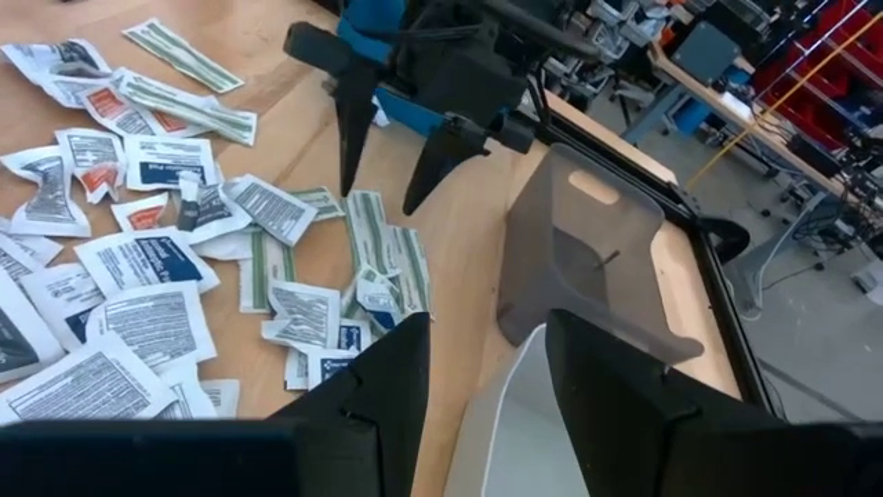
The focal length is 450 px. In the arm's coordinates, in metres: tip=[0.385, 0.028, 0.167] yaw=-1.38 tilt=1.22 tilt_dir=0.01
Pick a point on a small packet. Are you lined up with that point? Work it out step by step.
Small packet: pixel (60, 287)
Going straight down, the gripper lands: below the image
Gap right in the image: about -0.144 m
Gap up in the image: about 0.077 m
Image right, in the arm's axes = (cos(yaw), sin(yaw)) = (cos(-1.38), sin(-1.38)) = (0.190, -0.982)
Image up, in the arm's axes = (-sin(yaw), cos(yaw)) = (0.982, 0.190)
Move = gap right * image right + gap up * image up = -0.144 * (0.190, -0.982) + 0.077 * (0.982, 0.190) = (0.048, 0.156) m
New position = tip + move = (0.385, 0.028) + (0.048, 0.156) = (0.433, 0.184) m
Length of the move = sqrt(0.048^2 + 0.156^2) = 0.163 m
Lined up (within 0.02 m)? 0.163 >= 0.02, so no
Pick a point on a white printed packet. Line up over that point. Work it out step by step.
White printed packet: pixel (130, 260)
Going straight down, the gripper lands: below the image
Gap right in the image: about -0.125 m
Gap up in the image: about 0.103 m
Image right, in the arm's axes = (cos(yaw), sin(yaw)) = (cos(-1.38), sin(-1.38)) = (0.190, -0.982)
Image up, in the arm's axes = (-sin(yaw), cos(yaw)) = (0.982, 0.190)
Move = gap right * image right + gap up * image up = -0.125 * (0.190, -0.982) + 0.103 * (0.982, 0.190) = (0.077, 0.142) m
New position = tip + move = (0.385, 0.028) + (0.077, 0.142) = (0.462, 0.170) m
Length of the move = sqrt(0.077^2 + 0.142^2) = 0.162 m
Lined up already (within 0.02 m)? 0.162 >= 0.02, so no
